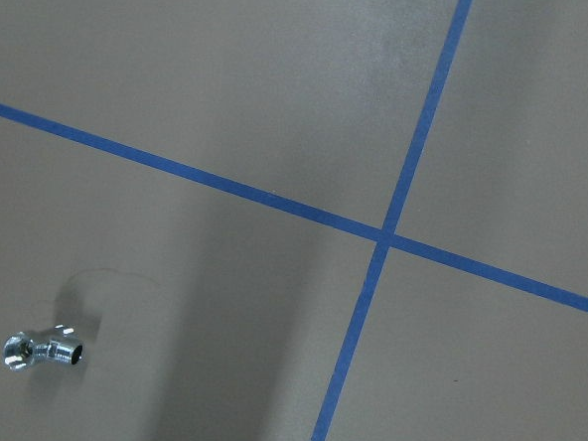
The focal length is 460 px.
Prompt: I want to know how far point 555,25 is from the camera. In inches, please. Number only.
Response: 14.1

Prompt: Find the depth of point 44,319. In inches, please. Number only.
Response: 14.4

Prompt: Estimate the camera's range to point 317,291. In inches, please. Number only.
Response: 14.0

Prompt: How far from the camera would you say point 350,280 is (inches)? Number only.
Response: 14.0

Prompt: Tell me the distance from the viewpoint to point 439,418. In inches, please. Number only.
Response: 13.6

Prompt: Say the depth of point 403,213. In inches, please. Number only.
Response: 14.0

Prompt: How far is point 350,280 to point 439,418 (inches)? Number only.
Response: 4.8

